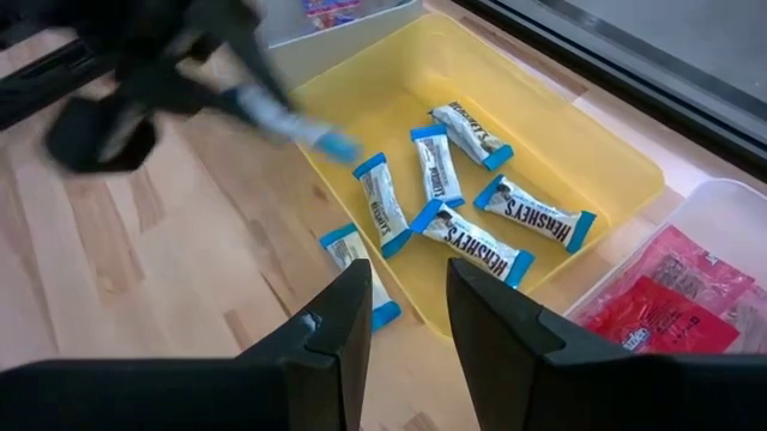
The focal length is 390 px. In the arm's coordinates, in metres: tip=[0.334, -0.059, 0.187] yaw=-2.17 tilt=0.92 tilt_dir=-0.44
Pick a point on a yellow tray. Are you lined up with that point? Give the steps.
Yellow tray: pixel (429, 67)
Going straight down, the gripper lands at: (452, 381)
Gap right in the picture ~ 0.005 m, after correcting for the viewing angle (in raw pixels, the point is left of the landing spot)
Gap up in the picture ~ 0.299 m
Picture right, in the arm's axes = (cos(yaw), sin(yaw)) = (cos(-2.17), sin(-2.17)) = (-0.564, -0.826)
Picture up, in the arm's axes = (-sin(yaw), cos(yaw)) = (0.826, -0.564)
Move = gap right * picture right + gap up * picture up = 0.005 * (-0.564, -0.826) + 0.299 * (0.826, -0.564) = (0.244, -0.173) m
New position = tip + move = (0.334, -0.059) + (0.244, -0.173) = (0.578, -0.232) m
Length of the move = sqrt(0.244**2 + (-0.173)**2) = 0.299 m
Lined up (within 0.02 m)? 0.299 >= 0.02, so no
